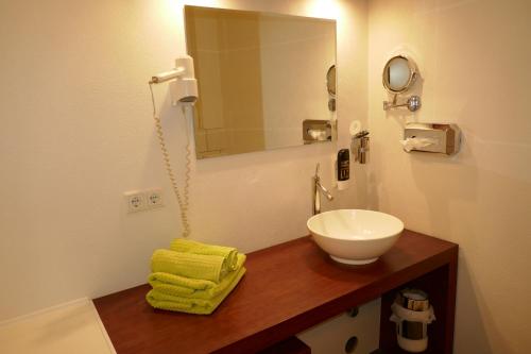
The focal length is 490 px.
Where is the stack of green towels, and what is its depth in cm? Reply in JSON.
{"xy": [193, 276], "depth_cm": 170.5}
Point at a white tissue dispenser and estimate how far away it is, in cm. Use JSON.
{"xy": [431, 138], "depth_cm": 214.2}
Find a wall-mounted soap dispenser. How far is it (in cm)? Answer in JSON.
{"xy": [343, 168], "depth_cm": 228.4}
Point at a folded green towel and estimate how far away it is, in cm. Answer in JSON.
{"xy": [189, 302], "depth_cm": 169.0}
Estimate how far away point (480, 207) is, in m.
2.062
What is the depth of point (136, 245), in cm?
189.4
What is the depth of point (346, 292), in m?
1.799
